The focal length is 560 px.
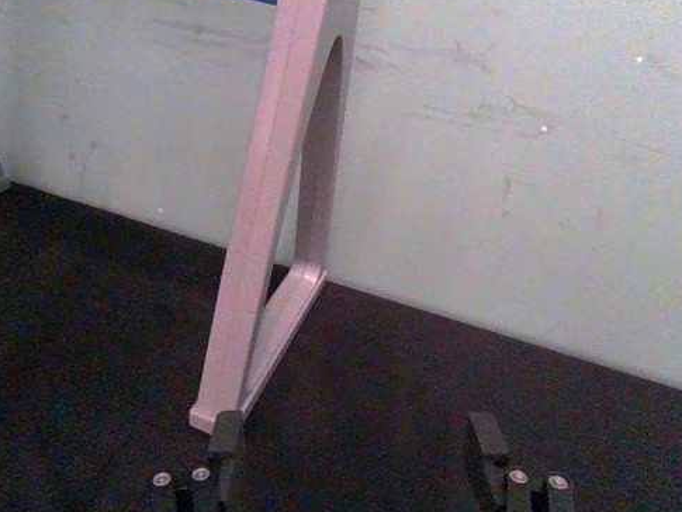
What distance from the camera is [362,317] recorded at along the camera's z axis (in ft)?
1.30

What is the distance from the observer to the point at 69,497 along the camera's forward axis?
24.3 cm

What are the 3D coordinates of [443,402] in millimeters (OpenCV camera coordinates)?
(63, 90, 341)

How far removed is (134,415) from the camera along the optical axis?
288mm

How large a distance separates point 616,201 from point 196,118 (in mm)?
300

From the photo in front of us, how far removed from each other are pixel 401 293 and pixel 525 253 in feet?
0.31

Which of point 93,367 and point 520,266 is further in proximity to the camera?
point 520,266

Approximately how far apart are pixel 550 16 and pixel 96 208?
0.37 meters

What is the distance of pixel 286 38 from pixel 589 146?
218 mm

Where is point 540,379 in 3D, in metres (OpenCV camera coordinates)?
(0.135, 0.083, 0.377)

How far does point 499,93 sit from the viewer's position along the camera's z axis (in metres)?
0.35

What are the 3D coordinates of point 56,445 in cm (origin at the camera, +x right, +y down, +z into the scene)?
(-13.8, 9.2, 26.4)

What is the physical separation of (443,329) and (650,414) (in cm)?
14.5

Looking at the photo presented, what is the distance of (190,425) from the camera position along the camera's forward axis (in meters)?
0.29

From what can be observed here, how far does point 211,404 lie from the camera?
0.28 metres

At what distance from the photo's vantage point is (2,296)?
0.35 metres

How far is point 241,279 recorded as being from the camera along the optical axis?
0.26m

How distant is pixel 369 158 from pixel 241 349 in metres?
0.18

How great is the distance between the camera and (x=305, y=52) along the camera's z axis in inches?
9.06

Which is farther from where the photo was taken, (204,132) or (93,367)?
(204,132)
